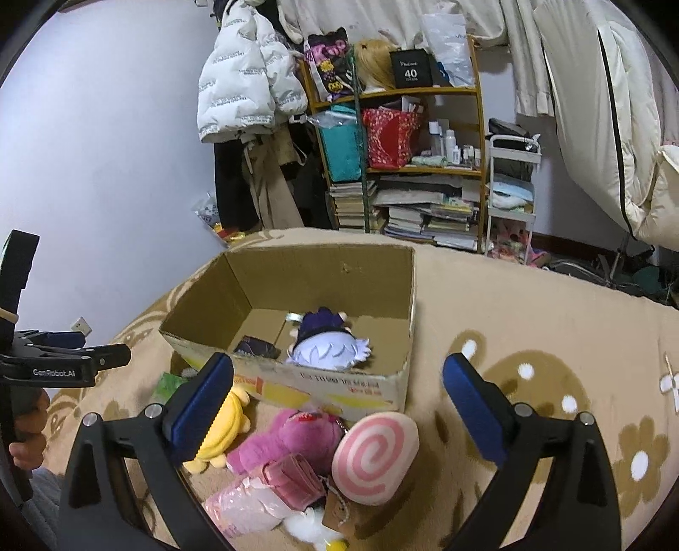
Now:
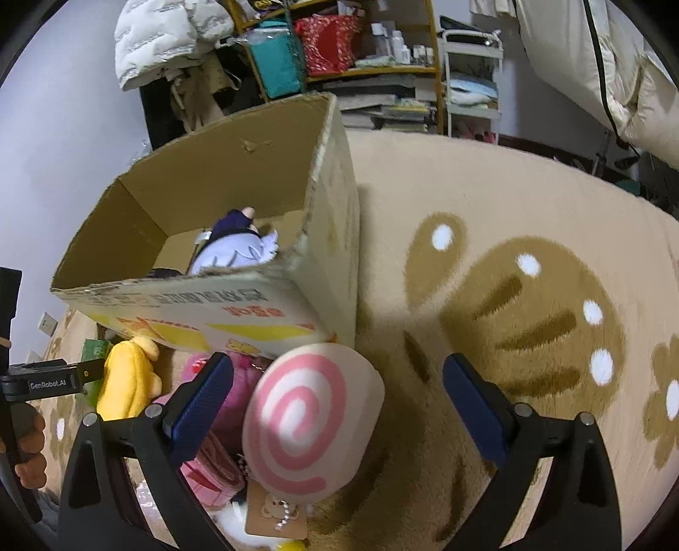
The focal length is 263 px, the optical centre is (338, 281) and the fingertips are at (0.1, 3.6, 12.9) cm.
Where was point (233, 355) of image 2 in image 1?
[322, 414]
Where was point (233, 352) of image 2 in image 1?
[321, 411]
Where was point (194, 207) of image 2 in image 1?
[283, 295]
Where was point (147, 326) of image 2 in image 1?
[259, 384]
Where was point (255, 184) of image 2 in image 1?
[344, 293]
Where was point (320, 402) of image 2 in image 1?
[388, 443]
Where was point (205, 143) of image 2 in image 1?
[309, 256]
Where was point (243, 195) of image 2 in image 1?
[332, 298]
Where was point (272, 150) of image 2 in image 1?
[362, 274]
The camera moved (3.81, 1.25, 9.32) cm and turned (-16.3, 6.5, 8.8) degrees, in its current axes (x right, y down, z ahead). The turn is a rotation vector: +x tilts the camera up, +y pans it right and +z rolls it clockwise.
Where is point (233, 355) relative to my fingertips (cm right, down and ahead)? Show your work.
Match in image 1: (322, 414)
Lens distortion: too large to triangulate
Depth ≈ 14.4 cm
Right of the camera ≈ -6.3 cm
Down from the camera ≈ 4.5 cm
Offset = (right, down, depth) − fingertips = (-6.3, 4.5, 14.4) − (0.1, 3.6, 12.9) = (-6.4, 0.9, 1.5) cm
Between the fingers? no
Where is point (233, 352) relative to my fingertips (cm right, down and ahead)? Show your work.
Match in image 1: (321, 411)
Lens distortion: too large to triangulate
Depth ≈ 15.0 cm
Right of the camera ≈ -6.5 cm
Down from the camera ≈ 4.4 cm
Offset = (right, down, depth) − fingertips = (-6.5, 4.4, 15.0) − (0.1, 3.6, 12.9) = (-6.6, 0.8, 2.1) cm
Between the fingers? no
